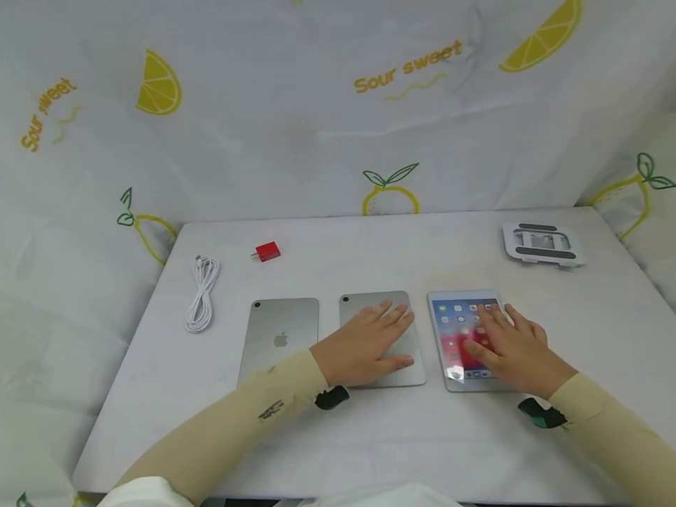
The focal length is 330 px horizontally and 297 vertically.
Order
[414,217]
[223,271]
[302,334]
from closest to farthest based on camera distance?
[302,334] → [223,271] → [414,217]

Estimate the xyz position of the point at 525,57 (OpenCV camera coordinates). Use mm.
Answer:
(301, -349, 534)

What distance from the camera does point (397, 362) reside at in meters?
0.45

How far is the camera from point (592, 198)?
0.74 meters

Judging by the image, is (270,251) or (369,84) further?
(270,251)

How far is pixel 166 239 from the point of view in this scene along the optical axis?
80.8 centimetres

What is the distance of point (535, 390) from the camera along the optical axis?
17.13 inches

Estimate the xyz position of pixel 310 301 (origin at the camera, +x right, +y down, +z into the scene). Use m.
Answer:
(-0.055, 0.106, 0.651)

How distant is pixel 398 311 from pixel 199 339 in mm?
377

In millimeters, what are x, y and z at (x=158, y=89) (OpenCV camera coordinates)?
(-285, -288, 517)

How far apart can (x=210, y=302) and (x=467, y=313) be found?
0.50 m

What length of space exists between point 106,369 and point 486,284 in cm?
71.8

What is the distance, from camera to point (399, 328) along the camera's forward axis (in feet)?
1.55

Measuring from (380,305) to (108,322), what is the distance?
1.620ft

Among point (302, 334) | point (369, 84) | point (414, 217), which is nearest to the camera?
point (369, 84)

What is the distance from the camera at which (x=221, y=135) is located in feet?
2.06

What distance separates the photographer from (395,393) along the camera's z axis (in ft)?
1.72

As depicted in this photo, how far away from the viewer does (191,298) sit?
26.16 inches

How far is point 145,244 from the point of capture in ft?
2.32

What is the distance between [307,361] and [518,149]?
1.953 ft

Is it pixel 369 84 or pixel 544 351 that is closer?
pixel 544 351

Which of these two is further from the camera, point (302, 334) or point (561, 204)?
point (561, 204)

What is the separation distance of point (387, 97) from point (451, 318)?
1.449 feet
